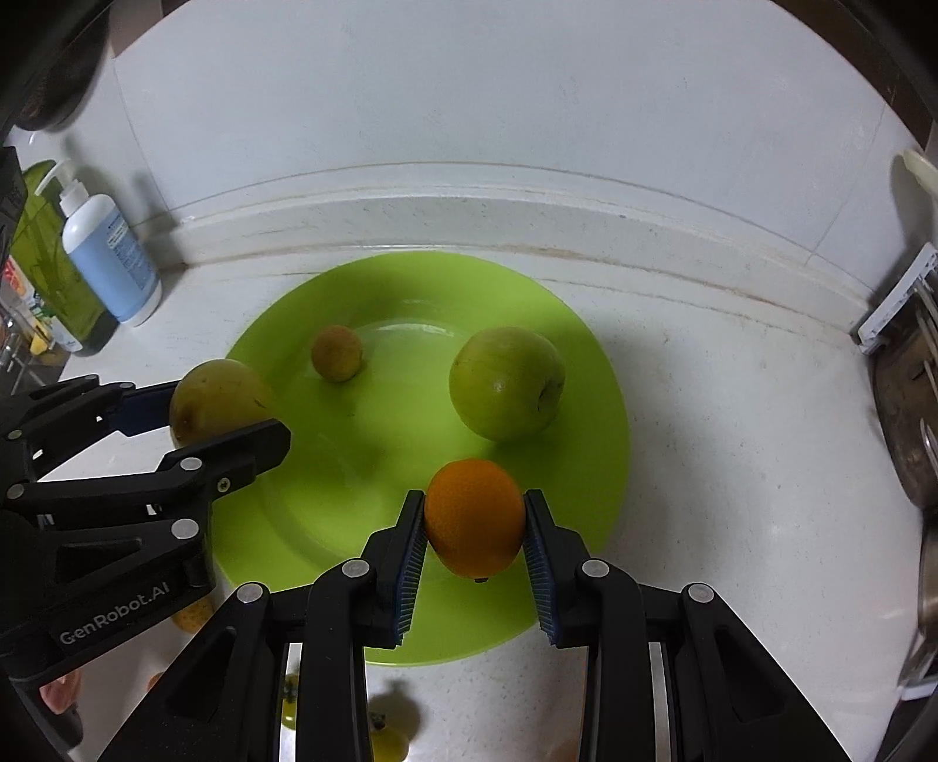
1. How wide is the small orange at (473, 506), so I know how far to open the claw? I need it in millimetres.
It measures about 29 millimetres.
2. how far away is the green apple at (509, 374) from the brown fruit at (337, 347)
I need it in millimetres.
~92 millimetres
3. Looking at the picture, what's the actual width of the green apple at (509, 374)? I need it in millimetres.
47 millimetres or so.
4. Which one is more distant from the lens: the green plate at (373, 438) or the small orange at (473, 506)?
the green plate
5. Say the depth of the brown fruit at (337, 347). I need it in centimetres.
17.3 centimetres or so.
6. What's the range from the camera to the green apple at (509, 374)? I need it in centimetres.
Roughly 13.8 centimetres from the viewpoint.
